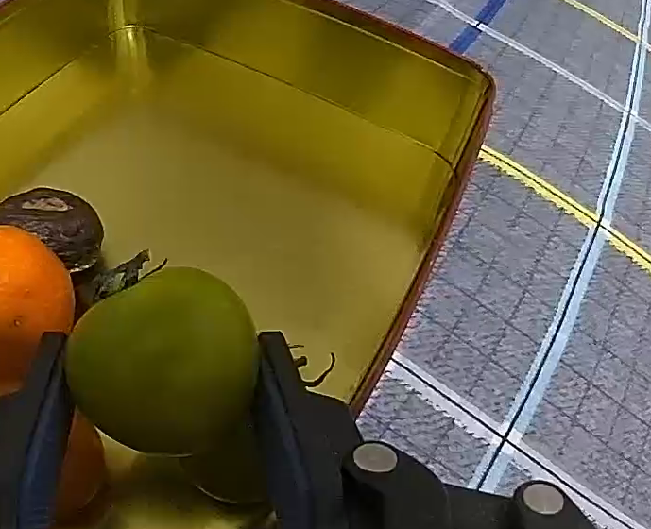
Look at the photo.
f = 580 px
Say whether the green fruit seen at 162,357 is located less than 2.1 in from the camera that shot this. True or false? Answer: false
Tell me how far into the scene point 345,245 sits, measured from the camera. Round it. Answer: 8 in
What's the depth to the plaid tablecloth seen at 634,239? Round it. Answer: 9 in
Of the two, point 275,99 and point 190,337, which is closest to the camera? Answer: point 190,337
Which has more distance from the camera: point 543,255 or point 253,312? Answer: point 543,255
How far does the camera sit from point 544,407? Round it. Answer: 7 in
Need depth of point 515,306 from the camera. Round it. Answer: 8 in
